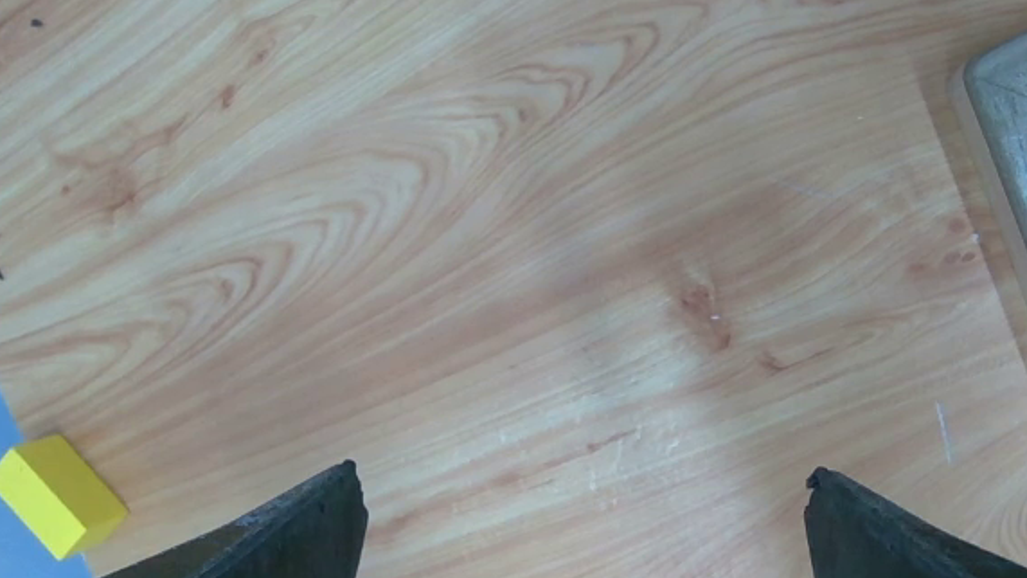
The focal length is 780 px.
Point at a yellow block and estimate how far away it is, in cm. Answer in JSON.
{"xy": [54, 496], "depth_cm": 34.0}
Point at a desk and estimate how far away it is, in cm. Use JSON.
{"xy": [535, 224], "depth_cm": 29.5}
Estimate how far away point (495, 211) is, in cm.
29.8
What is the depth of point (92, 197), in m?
0.334
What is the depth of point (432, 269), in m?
0.307
